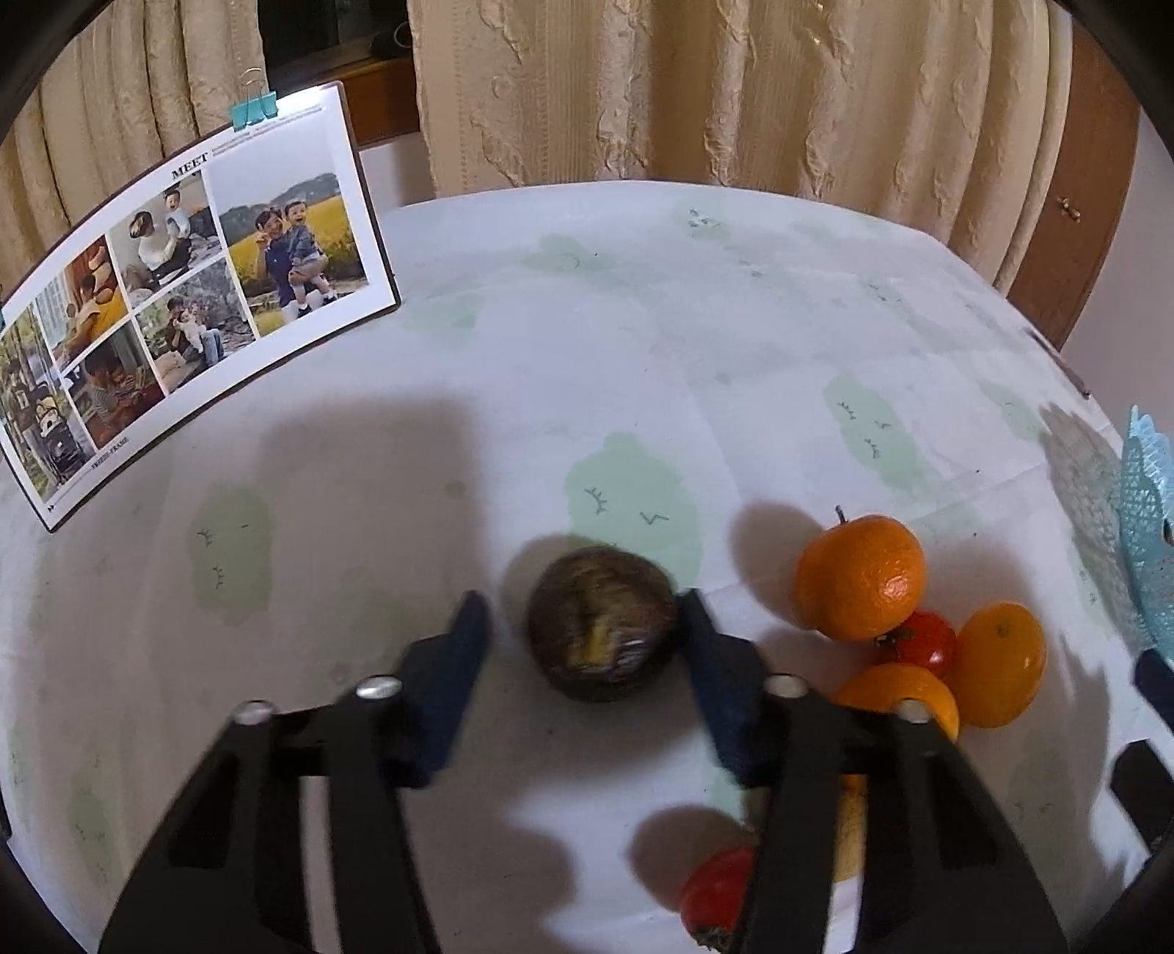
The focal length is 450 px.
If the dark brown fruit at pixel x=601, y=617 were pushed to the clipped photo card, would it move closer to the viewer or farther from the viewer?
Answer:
Farther.
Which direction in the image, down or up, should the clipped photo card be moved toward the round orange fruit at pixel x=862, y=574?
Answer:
Down.
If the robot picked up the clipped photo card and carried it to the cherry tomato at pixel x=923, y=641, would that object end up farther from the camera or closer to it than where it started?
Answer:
Closer.
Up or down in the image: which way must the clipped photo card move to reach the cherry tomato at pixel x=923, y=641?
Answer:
Down.
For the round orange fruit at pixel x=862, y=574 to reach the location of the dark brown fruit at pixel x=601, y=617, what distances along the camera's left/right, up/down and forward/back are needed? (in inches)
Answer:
2.7 inches left / 0.3 inches down / 0.1 inches forward.
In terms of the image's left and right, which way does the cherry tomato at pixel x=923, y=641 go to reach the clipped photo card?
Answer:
Left.
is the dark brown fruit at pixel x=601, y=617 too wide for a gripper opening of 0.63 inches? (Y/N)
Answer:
Y.
